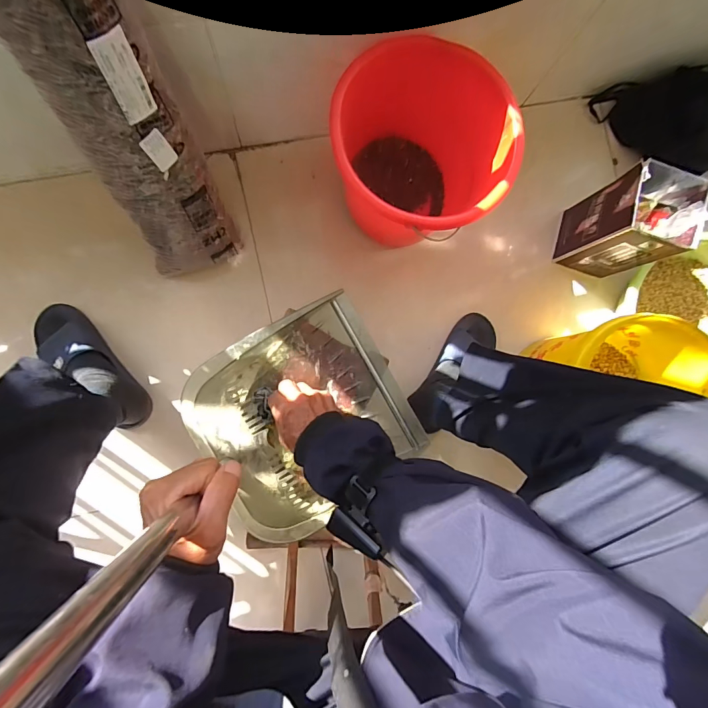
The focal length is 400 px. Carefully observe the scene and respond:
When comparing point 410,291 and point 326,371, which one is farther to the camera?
point 410,291

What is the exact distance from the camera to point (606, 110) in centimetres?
84.4

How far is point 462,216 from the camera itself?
574 millimetres

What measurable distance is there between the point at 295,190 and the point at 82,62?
0.425 meters

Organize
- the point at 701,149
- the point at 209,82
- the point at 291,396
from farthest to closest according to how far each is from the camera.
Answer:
1. the point at 701,149
2. the point at 209,82
3. the point at 291,396

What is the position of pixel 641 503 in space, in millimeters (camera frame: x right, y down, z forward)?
(237, 123, 326)

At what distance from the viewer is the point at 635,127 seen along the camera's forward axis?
81.7 centimetres

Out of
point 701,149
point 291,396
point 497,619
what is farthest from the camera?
point 701,149

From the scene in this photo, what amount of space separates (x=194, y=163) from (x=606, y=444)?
0.610 m

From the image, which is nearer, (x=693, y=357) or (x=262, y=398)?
(x=262, y=398)

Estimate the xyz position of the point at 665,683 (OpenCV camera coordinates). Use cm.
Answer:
(14.9, 15.8, 19.0)

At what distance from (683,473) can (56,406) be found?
2.228ft

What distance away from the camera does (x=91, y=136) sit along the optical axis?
0.458 m

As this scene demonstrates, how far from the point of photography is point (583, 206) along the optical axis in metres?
0.772

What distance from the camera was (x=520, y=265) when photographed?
836mm

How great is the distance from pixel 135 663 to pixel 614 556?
0.374 m

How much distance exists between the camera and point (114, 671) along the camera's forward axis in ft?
0.849

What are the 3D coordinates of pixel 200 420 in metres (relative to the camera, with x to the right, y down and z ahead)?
(-0.186, 0.080, 0.480)

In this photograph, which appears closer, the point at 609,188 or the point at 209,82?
the point at 209,82

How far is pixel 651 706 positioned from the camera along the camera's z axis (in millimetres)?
186

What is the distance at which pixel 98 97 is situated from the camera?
0.420 metres

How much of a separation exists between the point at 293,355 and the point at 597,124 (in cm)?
83.1

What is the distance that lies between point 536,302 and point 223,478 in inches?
28.42
